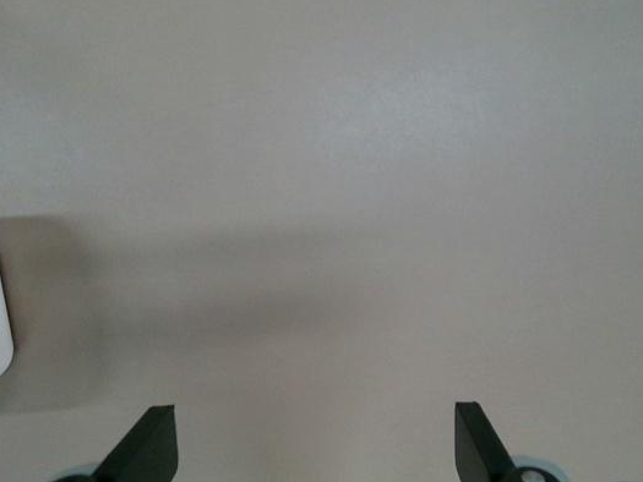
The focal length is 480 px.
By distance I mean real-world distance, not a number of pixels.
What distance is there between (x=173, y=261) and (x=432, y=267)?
0.325m

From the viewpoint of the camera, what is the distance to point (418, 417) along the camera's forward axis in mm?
624

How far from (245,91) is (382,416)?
449 mm

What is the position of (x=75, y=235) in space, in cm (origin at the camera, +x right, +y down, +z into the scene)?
(-30.4, -0.7, 60.1)

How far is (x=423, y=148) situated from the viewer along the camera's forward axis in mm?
566

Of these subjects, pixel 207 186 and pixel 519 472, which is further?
pixel 207 186

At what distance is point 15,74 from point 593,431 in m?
0.859

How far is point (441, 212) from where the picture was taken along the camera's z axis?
22.76 inches

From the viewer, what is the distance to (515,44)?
1.778 ft

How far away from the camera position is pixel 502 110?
1.821 ft

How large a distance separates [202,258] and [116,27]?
0.287 m

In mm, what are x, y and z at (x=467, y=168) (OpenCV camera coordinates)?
(178, -89, 568)

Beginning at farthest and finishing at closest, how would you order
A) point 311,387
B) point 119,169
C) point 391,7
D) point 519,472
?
point 311,387 > point 119,169 > point 391,7 > point 519,472

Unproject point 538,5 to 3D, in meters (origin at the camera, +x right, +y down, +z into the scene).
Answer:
(0.252, -0.274, 0.534)

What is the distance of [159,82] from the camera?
566 millimetres

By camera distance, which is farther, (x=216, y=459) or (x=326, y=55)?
(x=216, y=459)

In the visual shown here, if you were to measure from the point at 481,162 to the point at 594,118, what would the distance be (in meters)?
0.145

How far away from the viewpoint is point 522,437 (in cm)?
62.3

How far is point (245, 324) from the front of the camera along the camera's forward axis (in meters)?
0.612

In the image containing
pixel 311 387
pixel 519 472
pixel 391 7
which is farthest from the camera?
pixel 311 387

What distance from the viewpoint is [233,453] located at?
0.642 meters

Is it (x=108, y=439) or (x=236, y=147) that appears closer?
(x=236, y=147)

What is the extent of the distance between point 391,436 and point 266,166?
390mm
